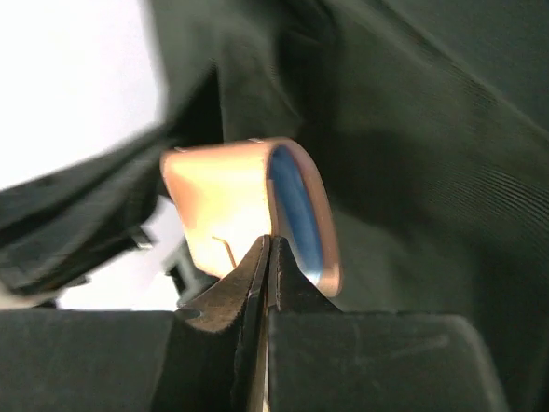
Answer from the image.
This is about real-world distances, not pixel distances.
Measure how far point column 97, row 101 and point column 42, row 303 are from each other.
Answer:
44.7 centimetres.
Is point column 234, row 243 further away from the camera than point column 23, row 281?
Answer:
No.
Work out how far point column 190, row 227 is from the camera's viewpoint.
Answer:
20.9 centimetres.
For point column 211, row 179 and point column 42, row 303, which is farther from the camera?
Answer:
Point column 42, row 303.
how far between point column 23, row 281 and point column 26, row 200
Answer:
4.6 centimetres.
